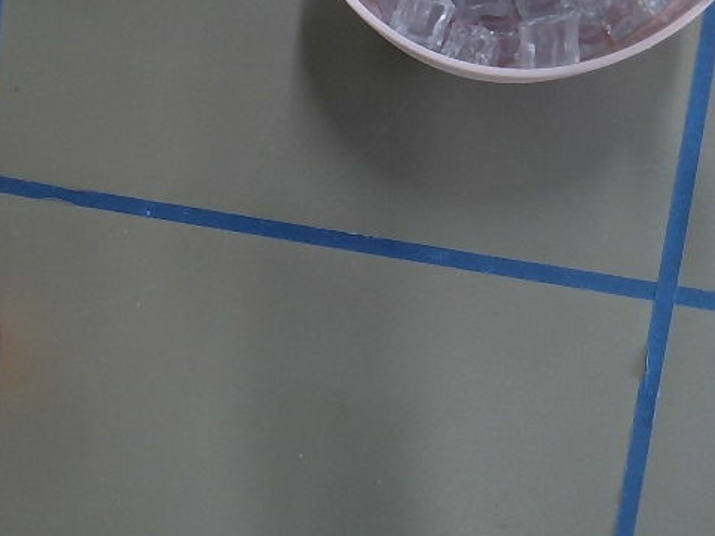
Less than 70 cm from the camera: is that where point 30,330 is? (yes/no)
Yes.
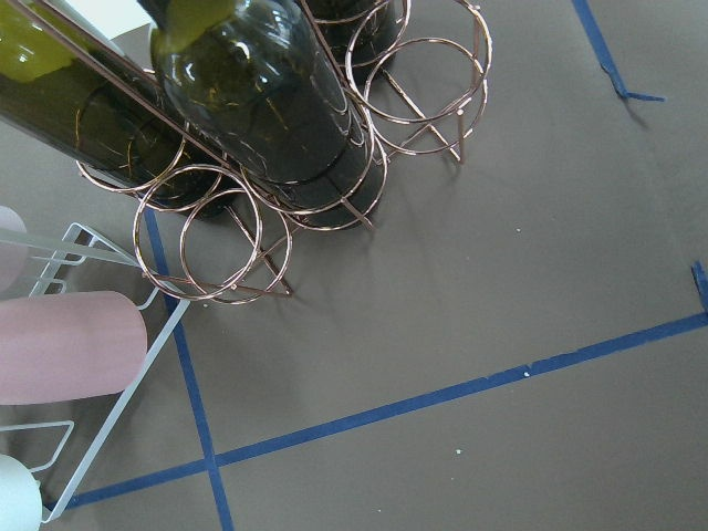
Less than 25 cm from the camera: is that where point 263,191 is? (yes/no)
No.
